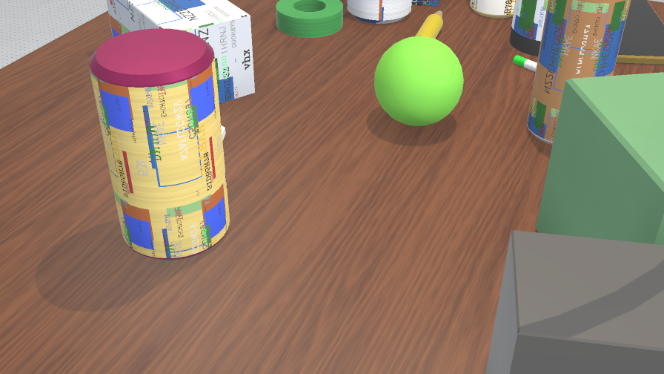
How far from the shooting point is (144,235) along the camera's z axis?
0.436 m

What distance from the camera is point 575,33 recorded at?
50.3cm

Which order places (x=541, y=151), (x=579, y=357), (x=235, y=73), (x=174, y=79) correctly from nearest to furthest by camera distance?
1. (x=579, y=357)
2. (x=174, y=79)
3. (x=541, y=151)
4. (x=235, y=73)

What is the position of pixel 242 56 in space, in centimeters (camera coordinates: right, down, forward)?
(-7.1, -10.3, 59.6)

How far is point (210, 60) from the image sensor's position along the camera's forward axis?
0.400 metres

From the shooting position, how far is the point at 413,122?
0.558 meters

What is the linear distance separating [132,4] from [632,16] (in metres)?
0.473

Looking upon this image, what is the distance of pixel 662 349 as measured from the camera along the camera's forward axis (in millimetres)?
266

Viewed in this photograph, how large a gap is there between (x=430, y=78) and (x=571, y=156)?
148 millimetres

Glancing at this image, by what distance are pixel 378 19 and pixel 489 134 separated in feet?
0.710

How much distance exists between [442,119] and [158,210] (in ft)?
0.839

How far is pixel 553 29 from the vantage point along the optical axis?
51.4 cm

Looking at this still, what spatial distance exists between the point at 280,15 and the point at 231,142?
20.5 cm

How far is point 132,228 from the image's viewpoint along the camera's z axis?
438 millimetres

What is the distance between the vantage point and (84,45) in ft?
2.281

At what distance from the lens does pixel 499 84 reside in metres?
0.635

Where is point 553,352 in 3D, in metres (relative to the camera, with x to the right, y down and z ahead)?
(0.081, 0.060, 0.275)

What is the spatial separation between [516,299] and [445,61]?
28.5 cm

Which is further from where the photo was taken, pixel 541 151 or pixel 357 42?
pixel 357 42

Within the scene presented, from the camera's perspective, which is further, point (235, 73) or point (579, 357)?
point (235, 73)

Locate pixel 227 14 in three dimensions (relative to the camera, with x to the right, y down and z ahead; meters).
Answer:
(-0.081, -0.133, 0.581)

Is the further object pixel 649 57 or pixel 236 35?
pixel 649 57

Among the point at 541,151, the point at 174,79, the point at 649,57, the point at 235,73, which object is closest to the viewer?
the point at 174,79
